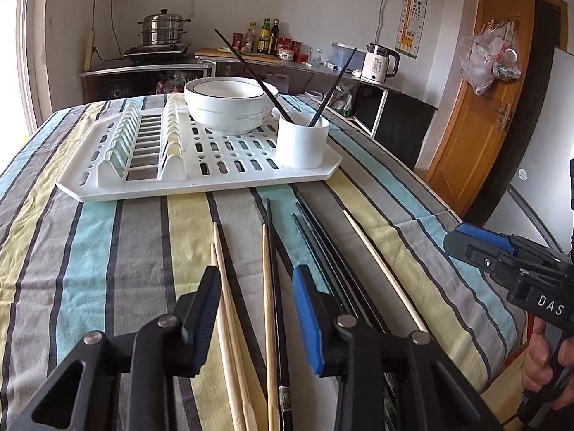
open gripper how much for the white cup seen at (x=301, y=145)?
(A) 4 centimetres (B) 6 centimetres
B

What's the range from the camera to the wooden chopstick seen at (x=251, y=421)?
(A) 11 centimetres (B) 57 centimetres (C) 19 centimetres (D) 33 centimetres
A

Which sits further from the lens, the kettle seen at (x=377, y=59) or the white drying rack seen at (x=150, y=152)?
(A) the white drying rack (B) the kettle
B

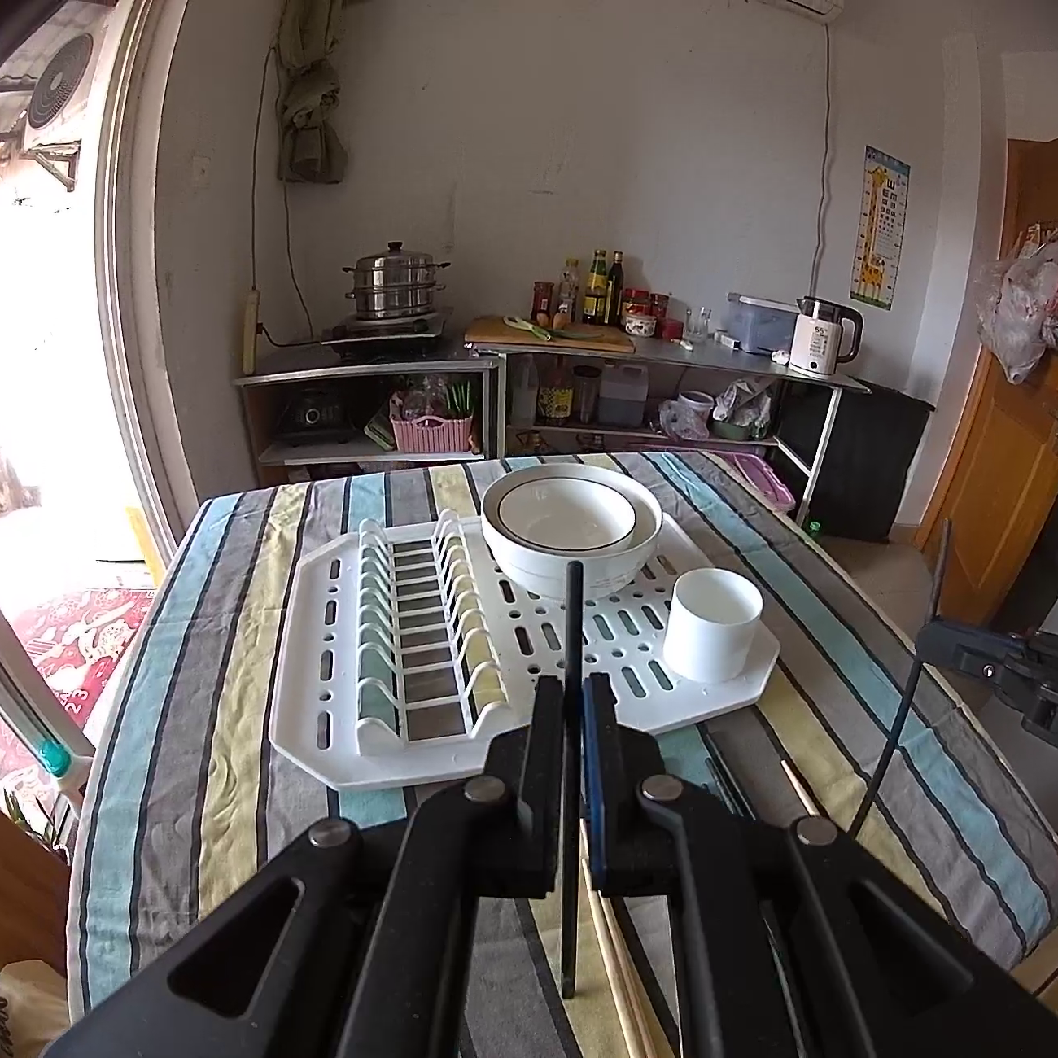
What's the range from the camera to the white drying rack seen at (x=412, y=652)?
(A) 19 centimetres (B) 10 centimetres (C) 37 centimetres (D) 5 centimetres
C

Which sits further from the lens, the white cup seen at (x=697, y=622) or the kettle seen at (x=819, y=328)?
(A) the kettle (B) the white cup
A

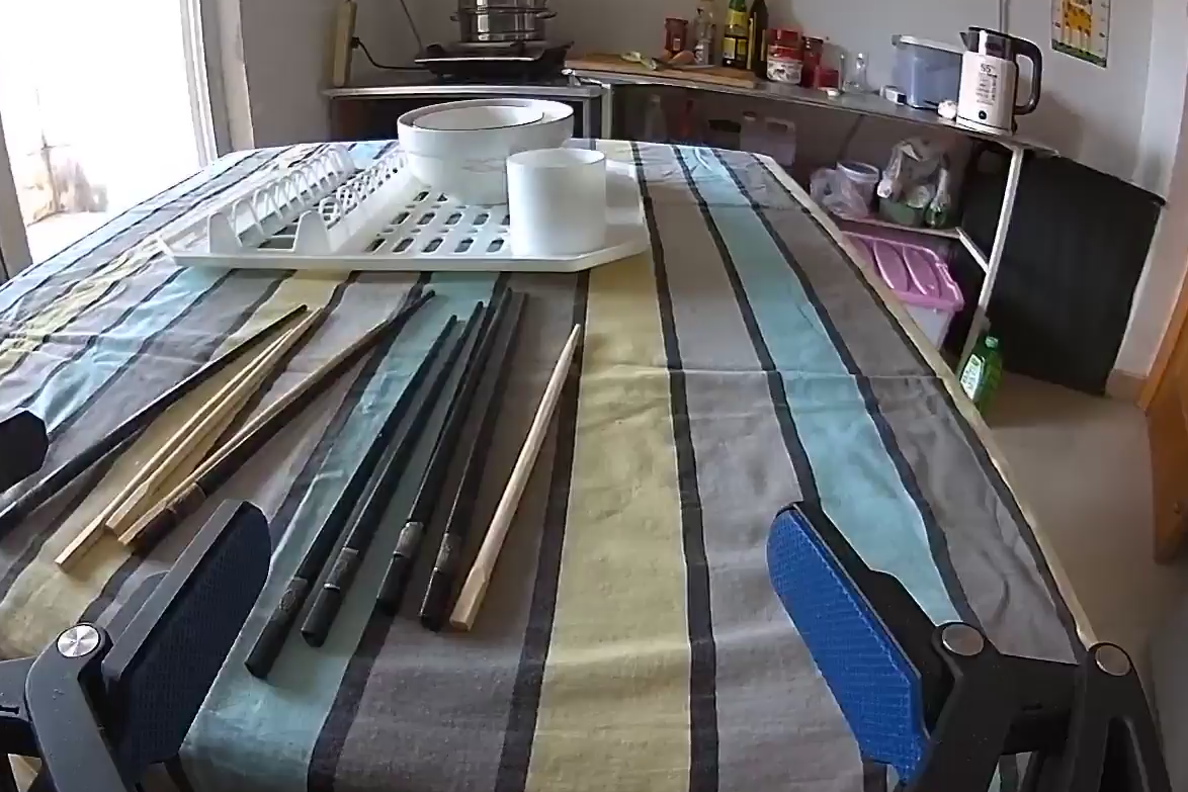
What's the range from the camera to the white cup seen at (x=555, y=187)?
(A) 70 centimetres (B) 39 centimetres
B

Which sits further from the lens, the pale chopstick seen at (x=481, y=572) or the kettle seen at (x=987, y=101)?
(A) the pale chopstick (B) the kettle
B

